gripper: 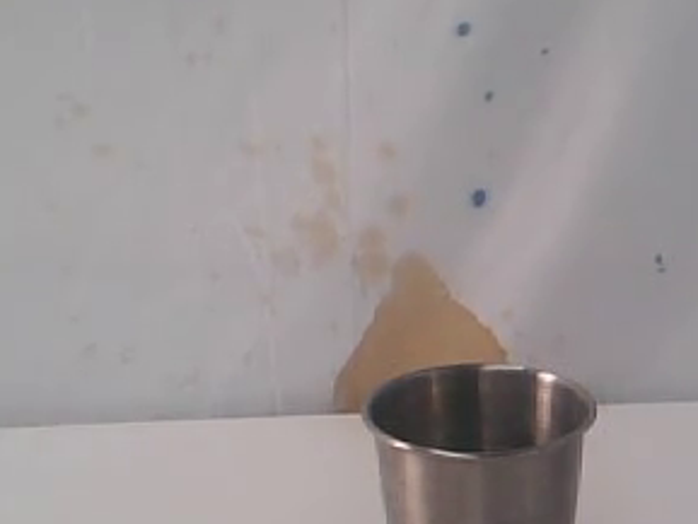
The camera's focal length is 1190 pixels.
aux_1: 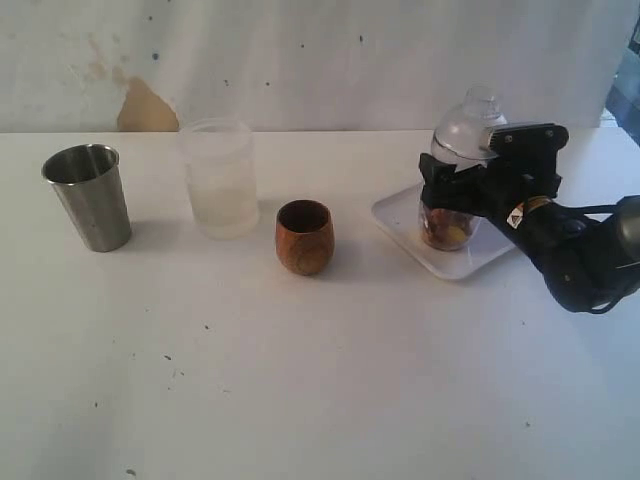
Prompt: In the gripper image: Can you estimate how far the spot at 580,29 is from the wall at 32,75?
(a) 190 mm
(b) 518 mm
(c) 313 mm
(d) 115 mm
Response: (c) 313 mm

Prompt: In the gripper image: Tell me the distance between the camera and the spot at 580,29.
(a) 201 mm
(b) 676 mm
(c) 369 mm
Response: (b) 676 mm

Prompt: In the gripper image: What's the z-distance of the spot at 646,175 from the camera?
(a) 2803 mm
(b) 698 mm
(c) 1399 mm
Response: (b) 698 mm

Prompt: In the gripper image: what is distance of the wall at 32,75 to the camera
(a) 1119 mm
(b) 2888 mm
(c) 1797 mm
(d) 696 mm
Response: (d) 696 mm

